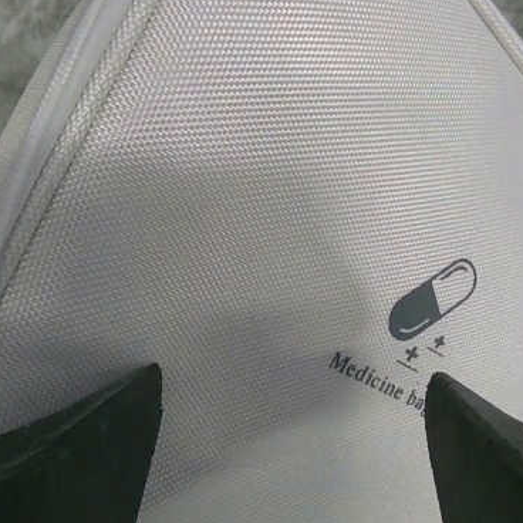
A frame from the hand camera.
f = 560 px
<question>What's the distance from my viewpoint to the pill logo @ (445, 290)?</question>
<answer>Depth: 201mm.</answer>
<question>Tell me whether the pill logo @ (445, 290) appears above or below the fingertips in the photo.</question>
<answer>The pill logo @ (445, 290) appears above the fingertips in the photo.</answer>
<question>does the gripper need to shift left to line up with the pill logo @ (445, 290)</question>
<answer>no</answer>
